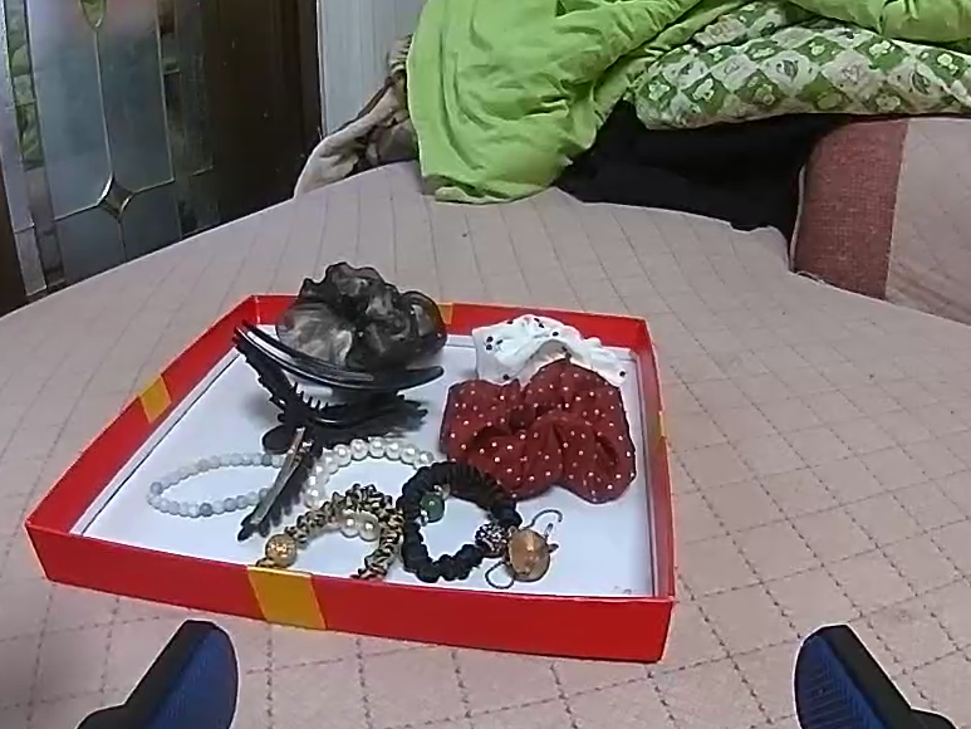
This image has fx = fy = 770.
Dragging the mouse pointer from the black scrunchie seen at 351,318 to the dark red dotted scrunchie seen at 545,431 in this image, which way would it move, right or left?
right
A box must be placed so both the dark red dotted scrunchie seen at 545,431 and the black scrunchie seen at 351,318 are to its left in the image. Which one should it sit just beside, the black scrunchie seen at 351,318 or the dark red dotted scrunchie seen at 545,431?
the dark red dotted scrunchie
